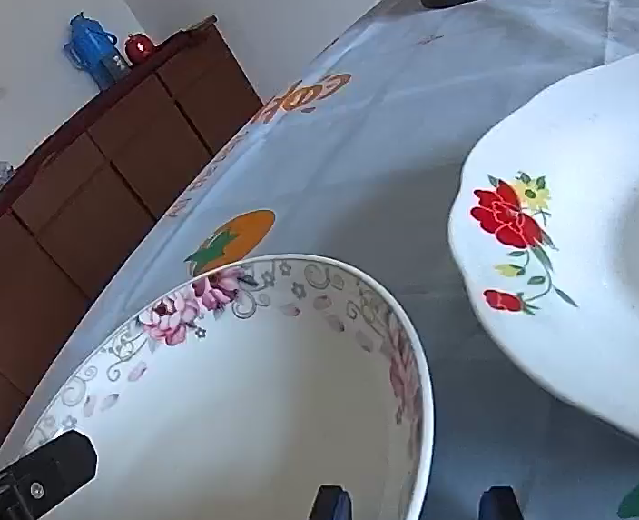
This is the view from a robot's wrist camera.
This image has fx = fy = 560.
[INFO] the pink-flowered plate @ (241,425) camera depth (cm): 18.4
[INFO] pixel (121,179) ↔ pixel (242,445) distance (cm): 196.0
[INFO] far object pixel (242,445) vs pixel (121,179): pixel (121,179)
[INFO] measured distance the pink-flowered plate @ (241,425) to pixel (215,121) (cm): 227.9
